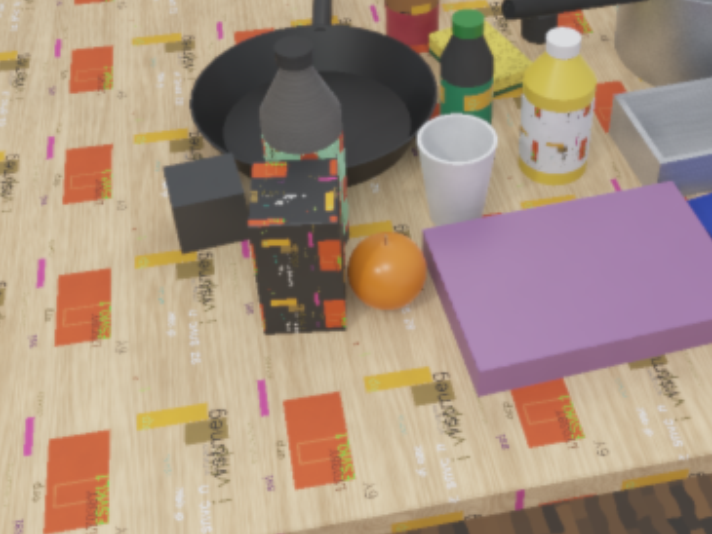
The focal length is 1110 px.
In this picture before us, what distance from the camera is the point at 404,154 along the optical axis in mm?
1077

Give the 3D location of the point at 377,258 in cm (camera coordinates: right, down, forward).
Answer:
(1.7, -0.7, 89.7)

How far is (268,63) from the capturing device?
1.161m

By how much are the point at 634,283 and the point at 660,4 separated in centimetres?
33.2

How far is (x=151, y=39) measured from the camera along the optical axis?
123.6cm

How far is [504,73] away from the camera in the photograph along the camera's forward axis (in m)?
1.125

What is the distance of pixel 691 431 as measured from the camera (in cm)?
83.1

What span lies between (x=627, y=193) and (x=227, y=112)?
1.348 ft

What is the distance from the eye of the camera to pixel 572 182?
1037 mm

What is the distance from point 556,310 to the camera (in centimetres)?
88.1

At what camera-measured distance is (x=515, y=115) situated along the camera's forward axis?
1.113 metres

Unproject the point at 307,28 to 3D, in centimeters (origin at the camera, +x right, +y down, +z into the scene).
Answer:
(-5.1, -25.0, 116.3)

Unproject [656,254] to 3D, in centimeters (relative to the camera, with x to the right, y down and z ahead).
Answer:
(25.2, -1.0, 91.9)

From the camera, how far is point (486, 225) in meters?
0.955
